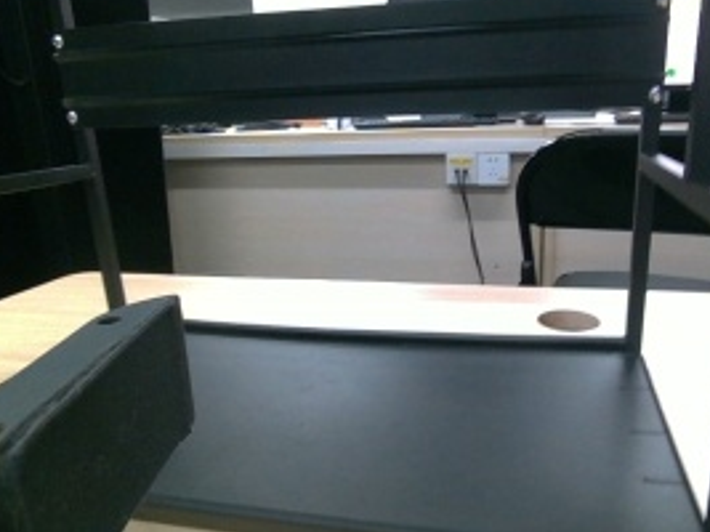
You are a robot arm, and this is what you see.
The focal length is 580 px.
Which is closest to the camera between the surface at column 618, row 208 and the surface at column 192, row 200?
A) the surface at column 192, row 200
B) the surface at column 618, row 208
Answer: B)
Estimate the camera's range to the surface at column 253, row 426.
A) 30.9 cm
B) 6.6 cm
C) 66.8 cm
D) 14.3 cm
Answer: A)
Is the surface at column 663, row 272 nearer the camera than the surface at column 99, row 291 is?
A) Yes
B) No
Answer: B)
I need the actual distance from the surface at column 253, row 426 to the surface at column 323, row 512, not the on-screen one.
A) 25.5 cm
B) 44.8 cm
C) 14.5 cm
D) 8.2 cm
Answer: D)
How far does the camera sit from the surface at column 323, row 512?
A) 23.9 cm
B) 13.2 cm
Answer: A)
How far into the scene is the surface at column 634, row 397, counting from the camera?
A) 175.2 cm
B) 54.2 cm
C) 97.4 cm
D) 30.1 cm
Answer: D)
